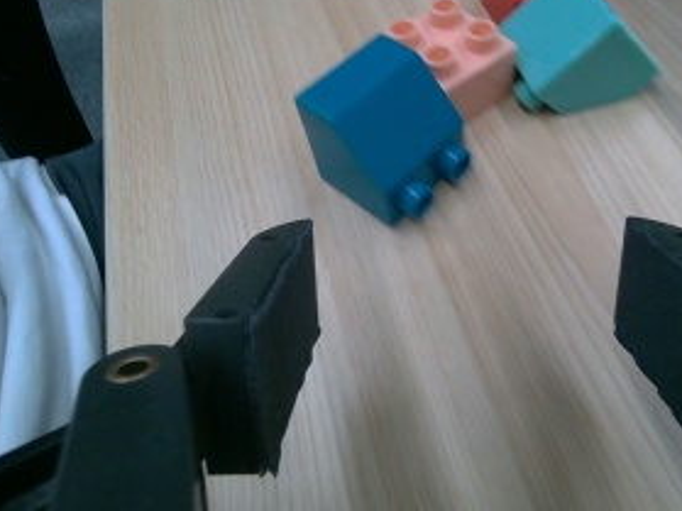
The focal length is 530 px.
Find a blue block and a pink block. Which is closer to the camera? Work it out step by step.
Blue block: at (382, 118), depth ≈ 13.1 cm
Pink block: at (460, 42), depth ≈ 15.6 cm
Depths: 13.1 < 15.6
Closer to the camera: blue block
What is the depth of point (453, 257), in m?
0.138
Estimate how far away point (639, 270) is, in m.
0.089
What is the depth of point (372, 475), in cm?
11.1
